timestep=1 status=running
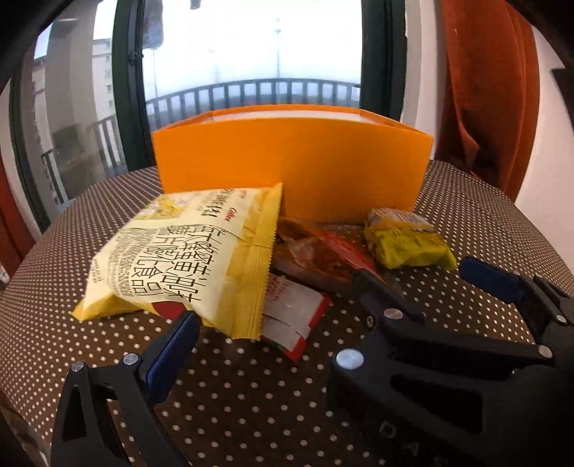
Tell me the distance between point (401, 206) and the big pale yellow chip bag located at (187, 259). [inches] 9.2 inches
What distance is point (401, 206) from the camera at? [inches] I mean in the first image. 9.3 inches
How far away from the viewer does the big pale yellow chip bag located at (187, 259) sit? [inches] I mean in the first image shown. 4.5 inches
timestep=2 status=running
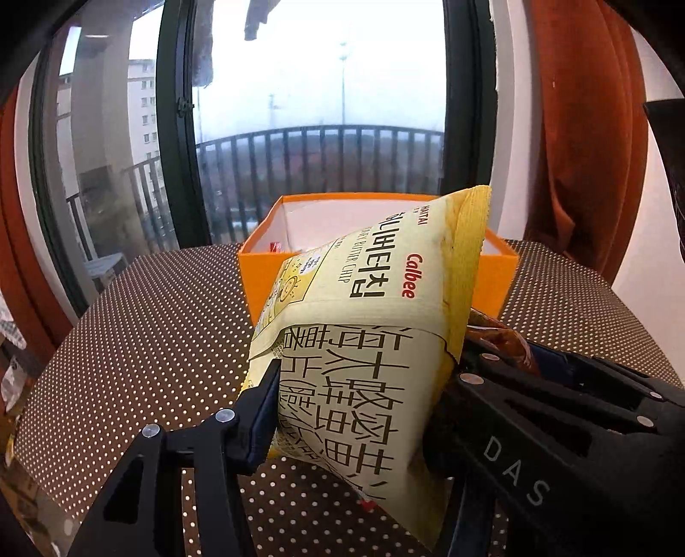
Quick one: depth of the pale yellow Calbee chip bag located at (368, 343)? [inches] 2.9 inches
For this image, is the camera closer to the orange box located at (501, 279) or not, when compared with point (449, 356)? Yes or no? no
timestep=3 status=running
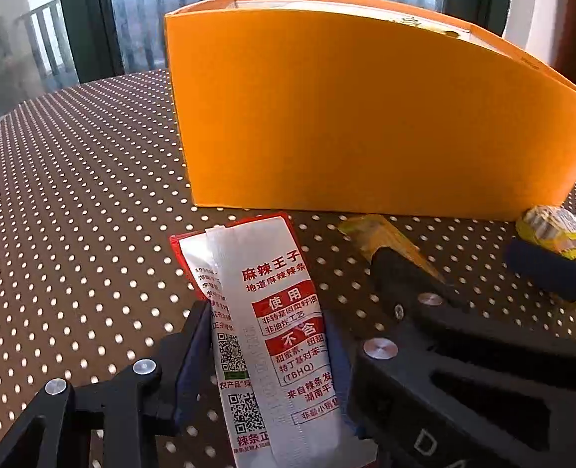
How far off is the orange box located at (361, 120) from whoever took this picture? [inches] 5.8 inches
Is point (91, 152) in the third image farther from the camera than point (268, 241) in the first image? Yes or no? yes
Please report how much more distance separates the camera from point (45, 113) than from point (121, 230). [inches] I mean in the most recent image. 5.5 inches
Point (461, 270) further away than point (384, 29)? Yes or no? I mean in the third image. yes
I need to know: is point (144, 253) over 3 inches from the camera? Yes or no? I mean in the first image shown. yes
